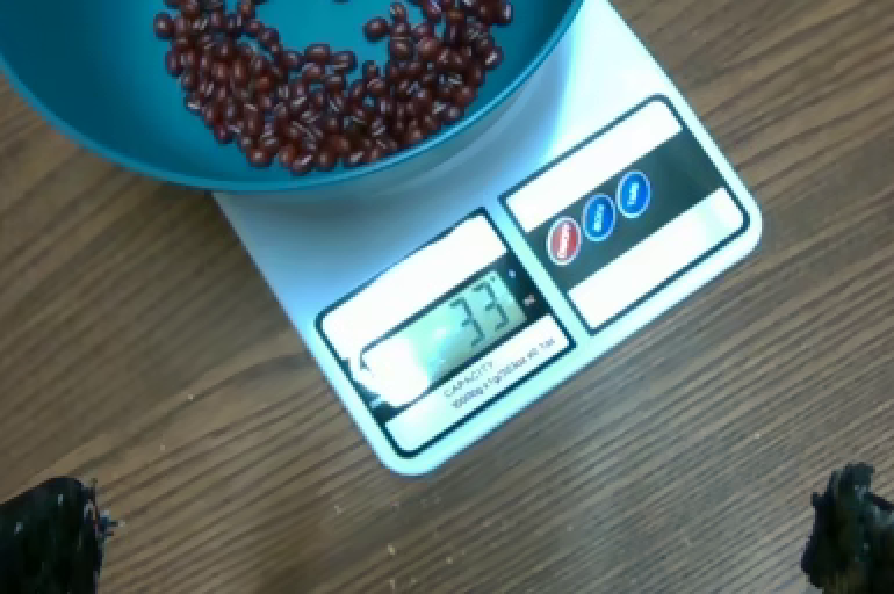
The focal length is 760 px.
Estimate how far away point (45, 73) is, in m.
0.191
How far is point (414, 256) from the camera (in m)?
0.250
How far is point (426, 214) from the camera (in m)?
0.252
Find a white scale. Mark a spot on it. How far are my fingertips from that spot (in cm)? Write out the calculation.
Where the fingertips would meet: pixel (460, 524), depth ≈ 9.5 cm
White scale: pixel (467, 270), depth ≈ 25.0 cm
Ahead = object depth - fingertip depth = 25.0 - 9.5 = 15.5 cm
Right of the fingertips ≈ 0.1 cm
Down from the fingertips ≈ -3.0 cm
Straight-line distance = √(ahead² + right² + down²) = √(15.5² + 0.1² + (-3.0)²) = 15.8 cm
